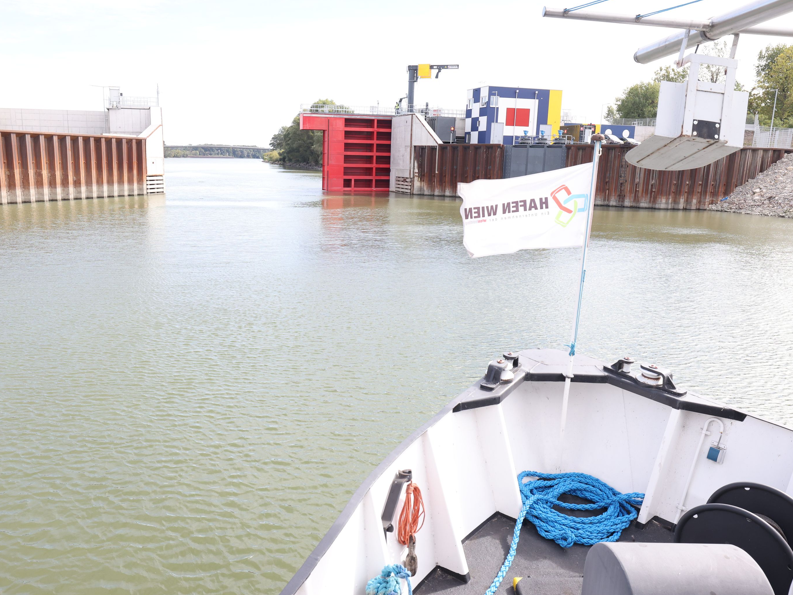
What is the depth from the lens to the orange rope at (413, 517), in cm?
380.9
